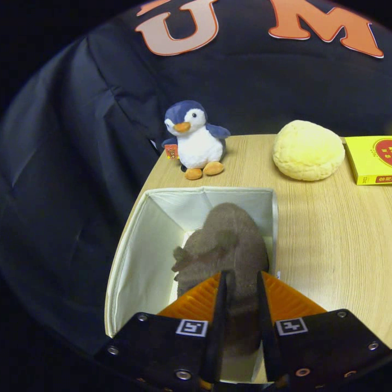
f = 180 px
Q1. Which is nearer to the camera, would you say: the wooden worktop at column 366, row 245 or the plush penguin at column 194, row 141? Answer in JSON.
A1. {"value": "wooden worktop"}

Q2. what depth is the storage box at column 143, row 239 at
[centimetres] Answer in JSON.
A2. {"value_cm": 25.2}

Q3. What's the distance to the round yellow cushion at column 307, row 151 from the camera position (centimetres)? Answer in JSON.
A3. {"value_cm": 29.0}

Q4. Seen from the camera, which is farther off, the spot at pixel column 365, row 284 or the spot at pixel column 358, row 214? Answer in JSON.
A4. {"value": "spot at pixel column 358, row 214"}

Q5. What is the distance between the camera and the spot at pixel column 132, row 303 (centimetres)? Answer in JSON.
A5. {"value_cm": 21.0}

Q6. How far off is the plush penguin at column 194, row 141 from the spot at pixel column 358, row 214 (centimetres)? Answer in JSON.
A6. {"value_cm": 41.9}

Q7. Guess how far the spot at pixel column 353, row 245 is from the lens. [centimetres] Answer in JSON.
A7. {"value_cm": 22.5}

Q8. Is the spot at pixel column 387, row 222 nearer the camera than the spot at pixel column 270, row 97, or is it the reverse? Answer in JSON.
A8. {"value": "spot at pixel column 387, row 222"}

